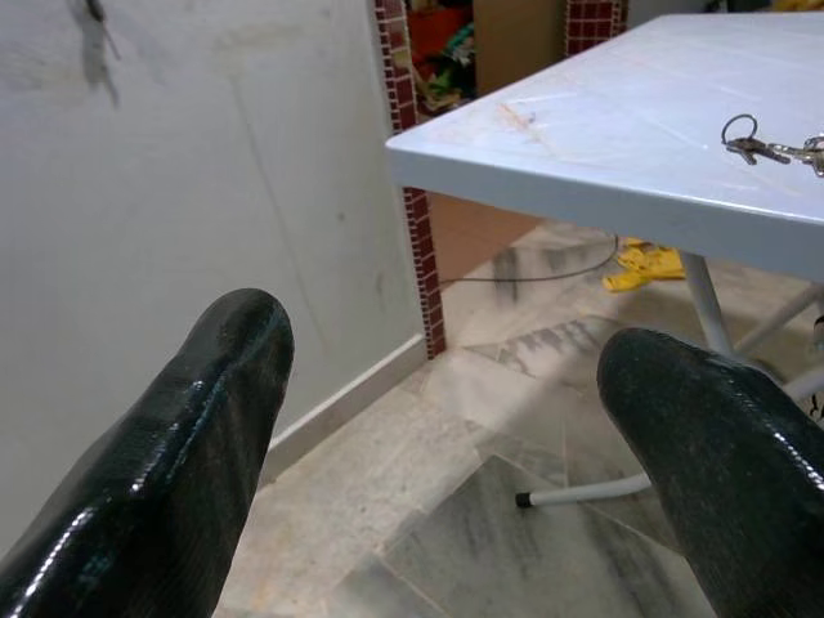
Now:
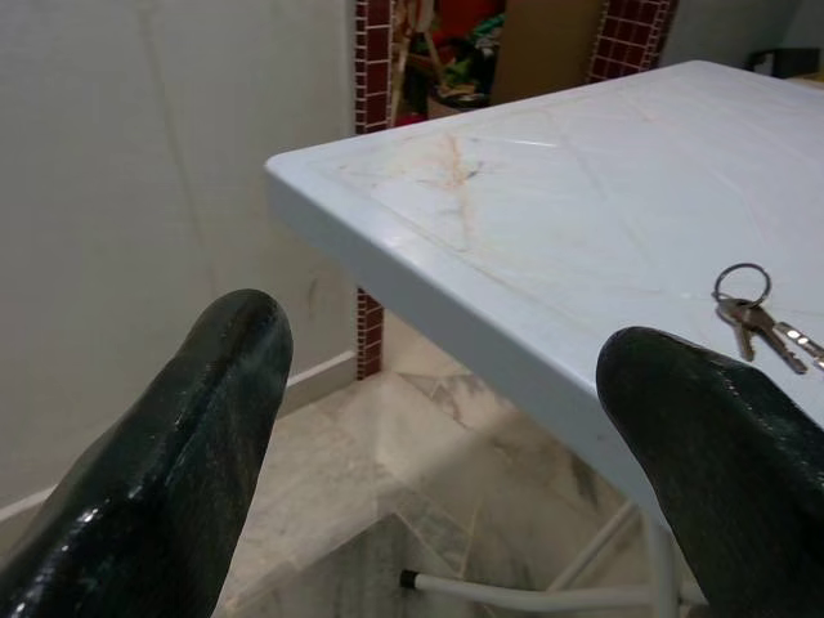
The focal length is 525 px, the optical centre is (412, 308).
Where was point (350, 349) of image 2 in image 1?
[419, 332]
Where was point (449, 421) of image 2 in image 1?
[519, 375]
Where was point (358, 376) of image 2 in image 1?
[429, 356]
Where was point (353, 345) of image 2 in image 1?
[420, 328]
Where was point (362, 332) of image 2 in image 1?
[426, 314]
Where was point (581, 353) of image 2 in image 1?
[652, 181]
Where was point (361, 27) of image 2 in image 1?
[386, 52]
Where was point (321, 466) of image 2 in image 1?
[420, 432]
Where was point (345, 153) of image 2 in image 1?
[436, 128]
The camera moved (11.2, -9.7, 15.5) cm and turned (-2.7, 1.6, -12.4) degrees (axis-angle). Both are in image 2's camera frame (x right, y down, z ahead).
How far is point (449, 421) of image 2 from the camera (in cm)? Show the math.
Same point in image 1: (519, 375)
Lens distortion: small
Corrected for the turn = (519, 375) rotated by (2.7, -1.6, 12.4) degrees = (489, 369)
Disparity in y = 369 - 421 = -52 px
Pixels from centre = 369 - 308 = 61 px
Depth = (focal length · move down - pixels from centre · move ahead) / disparity = (525 · (-9.7) - 61 · 15.5) / (-52) = (-5092.5 - 945.5) / (-52) = -6038 / (-52) = 116.1 cm
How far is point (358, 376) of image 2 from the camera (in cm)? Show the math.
Same point in image 1: (429, 356)
Lens distortion: small
Corrected for the turn = (429, 356) rotated by (2.7, -1.6, 12.4) degrees = (406, 332)
Disparity in x = 406 - 358 = 48 px
Pixels from centre = 406 - 412 = -6 px
Depth = (focal length · move right - pixels from centre · move ahead) / disparity = (525 · 11.2 - (-6) · 15.5) / 48 = (5880 - (-93)) / 48 = 5973 / 48 = 124.4 cm
